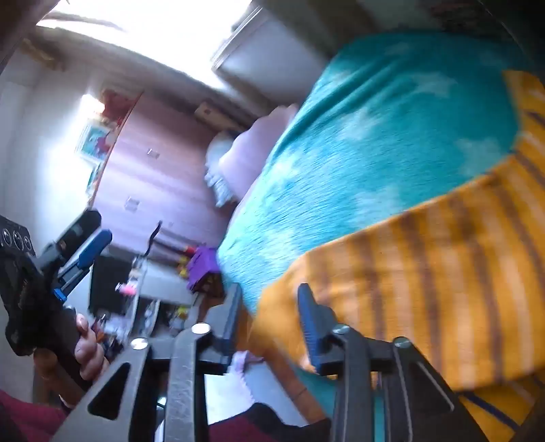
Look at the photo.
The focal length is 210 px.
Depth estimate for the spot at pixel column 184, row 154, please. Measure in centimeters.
137.1
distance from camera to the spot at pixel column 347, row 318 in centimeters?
15.4
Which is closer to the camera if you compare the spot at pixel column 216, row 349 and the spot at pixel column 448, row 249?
spot at pixel column 216, row 349
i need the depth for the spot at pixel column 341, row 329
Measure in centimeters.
7.5
